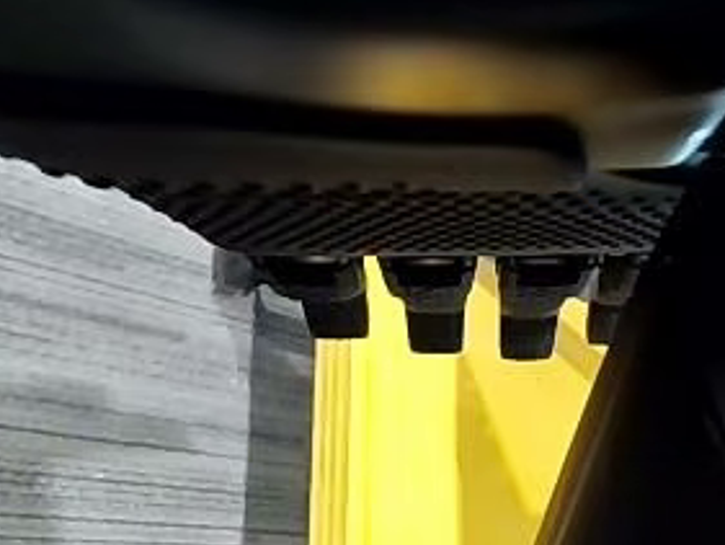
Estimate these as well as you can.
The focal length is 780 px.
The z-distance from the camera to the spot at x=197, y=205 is 3.4 inches.
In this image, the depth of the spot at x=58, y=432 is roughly 24.4 inches.
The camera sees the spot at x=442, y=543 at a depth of 20.3 inches.
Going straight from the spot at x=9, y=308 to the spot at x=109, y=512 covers 6.6 inches.
